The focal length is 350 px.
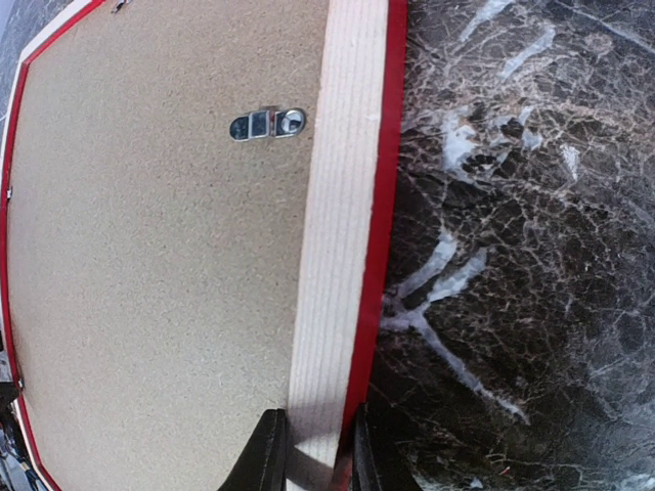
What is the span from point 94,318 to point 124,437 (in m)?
0.064

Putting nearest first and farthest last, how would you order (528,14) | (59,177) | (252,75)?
(528,14), (252,75), (59,177)

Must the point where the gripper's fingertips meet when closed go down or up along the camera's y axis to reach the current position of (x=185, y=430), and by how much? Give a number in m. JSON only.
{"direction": "down", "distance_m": 0.022}

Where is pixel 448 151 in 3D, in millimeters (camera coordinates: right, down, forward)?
(34, -25, 85)

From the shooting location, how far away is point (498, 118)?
78 millimetres

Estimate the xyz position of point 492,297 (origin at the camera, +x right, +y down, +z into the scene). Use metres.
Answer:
(0.044, 0.013, 0.081)

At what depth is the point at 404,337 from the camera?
9.2cm

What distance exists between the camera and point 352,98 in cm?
7.8

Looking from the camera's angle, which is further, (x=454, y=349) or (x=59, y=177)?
(x=59, y=177)

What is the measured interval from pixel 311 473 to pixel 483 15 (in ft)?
0.456

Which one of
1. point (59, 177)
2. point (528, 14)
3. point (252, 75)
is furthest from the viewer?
point (59, 177)

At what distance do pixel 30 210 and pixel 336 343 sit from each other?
236 mm

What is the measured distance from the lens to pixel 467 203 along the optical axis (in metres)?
0.084

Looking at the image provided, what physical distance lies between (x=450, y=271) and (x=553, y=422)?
0.054m

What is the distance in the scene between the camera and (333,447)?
0.082 metres

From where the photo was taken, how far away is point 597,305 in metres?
0.069

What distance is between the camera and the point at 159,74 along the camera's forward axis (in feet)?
0.392

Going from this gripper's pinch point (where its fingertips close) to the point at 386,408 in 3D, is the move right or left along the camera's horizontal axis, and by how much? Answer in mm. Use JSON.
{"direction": "right", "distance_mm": 20}

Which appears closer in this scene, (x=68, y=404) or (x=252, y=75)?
(x=252, y=75)

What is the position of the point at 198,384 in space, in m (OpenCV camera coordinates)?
(-0.044, 0.050, 0.116)

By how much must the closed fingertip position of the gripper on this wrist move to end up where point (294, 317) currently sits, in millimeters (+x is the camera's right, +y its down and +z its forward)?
(-7, -32, 4)

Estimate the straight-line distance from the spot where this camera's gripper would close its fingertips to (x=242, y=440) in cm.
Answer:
3.6

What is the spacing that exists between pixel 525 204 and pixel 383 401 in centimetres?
6.8

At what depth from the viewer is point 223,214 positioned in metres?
0.108

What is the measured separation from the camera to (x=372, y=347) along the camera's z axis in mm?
89

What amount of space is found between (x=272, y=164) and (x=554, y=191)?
7.7 cm
